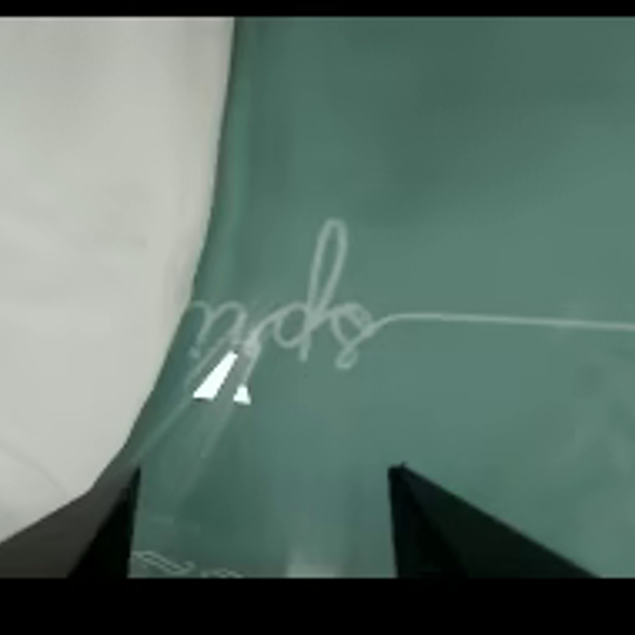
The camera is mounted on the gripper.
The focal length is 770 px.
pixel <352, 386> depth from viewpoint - 23.2 cm
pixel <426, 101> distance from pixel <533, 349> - 7.1 cm
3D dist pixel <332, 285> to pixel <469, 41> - 7.3 cm
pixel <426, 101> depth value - 18.5 cm
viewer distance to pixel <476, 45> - 17.6 cm
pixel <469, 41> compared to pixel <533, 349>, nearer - pixel <469, 41>
